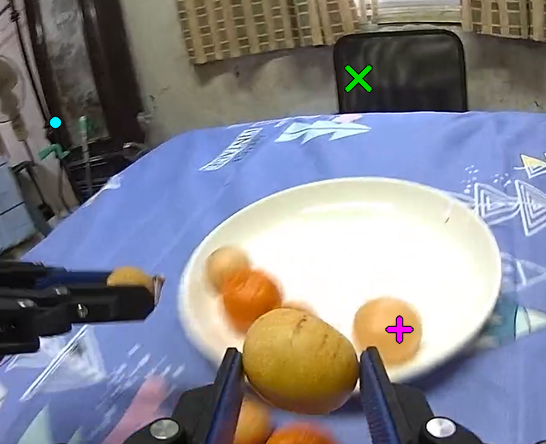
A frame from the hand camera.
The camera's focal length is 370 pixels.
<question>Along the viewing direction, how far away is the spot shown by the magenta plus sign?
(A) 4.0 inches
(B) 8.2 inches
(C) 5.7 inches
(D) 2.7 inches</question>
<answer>B</answer>
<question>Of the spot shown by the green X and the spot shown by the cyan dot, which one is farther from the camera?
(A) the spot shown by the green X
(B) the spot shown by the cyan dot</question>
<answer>B</answer>
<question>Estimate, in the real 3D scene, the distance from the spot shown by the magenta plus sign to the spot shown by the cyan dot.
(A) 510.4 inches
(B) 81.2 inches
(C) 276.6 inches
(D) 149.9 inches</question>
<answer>B</answer>
